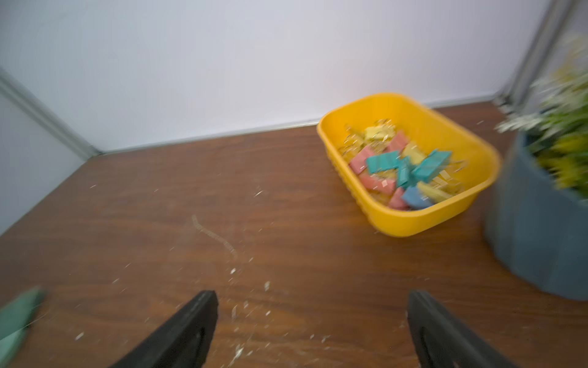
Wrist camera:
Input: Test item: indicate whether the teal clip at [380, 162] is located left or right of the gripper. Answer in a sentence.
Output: Compared with the jaws, the teal clip at [380, 162] is off to the right.
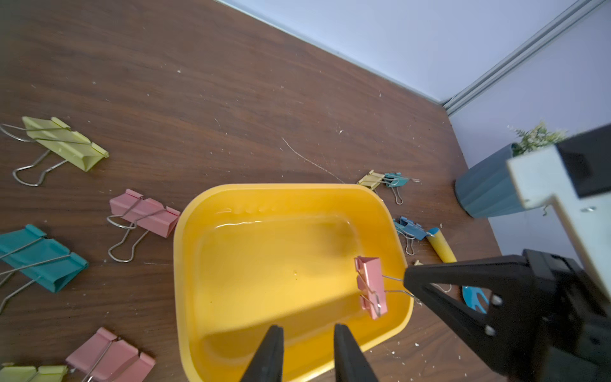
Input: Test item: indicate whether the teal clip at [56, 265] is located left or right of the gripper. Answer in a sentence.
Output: Compared with the jaws, the teal clip at [56, 265] is off to the left.
